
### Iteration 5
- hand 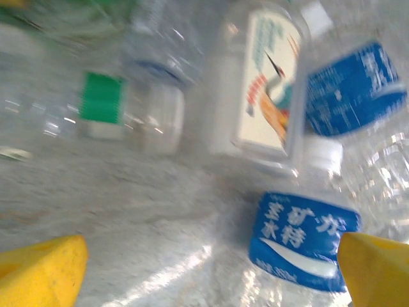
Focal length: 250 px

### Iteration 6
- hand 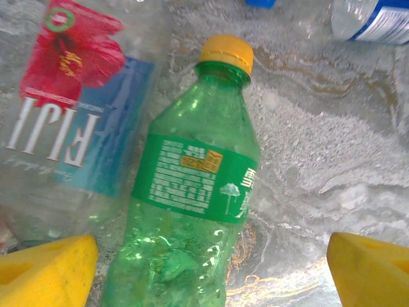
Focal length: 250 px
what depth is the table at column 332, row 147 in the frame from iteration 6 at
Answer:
18.1cm.
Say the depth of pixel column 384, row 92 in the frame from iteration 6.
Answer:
19.0cm.
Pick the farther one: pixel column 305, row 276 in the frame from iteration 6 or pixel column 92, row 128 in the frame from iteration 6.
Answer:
Pixel column 305, row 276 in the frame from iteration 6.
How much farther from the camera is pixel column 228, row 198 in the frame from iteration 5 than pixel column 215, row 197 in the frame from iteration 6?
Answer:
7.6cm.
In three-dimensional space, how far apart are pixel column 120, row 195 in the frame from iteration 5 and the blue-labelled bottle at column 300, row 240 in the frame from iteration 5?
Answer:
11.2cm.
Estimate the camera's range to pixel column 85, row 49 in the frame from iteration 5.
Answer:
16.3cm.
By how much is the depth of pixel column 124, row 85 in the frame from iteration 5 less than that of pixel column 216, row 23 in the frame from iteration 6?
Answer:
5.0cm.
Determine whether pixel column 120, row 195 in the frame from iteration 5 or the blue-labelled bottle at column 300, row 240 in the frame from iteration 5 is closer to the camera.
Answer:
The blue-labelled bottle at column 300, row 240 in the frame from iteration 5.
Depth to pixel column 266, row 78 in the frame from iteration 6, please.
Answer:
17.8cm.
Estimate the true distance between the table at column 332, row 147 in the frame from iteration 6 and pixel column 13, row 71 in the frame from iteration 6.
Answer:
21.9cm.
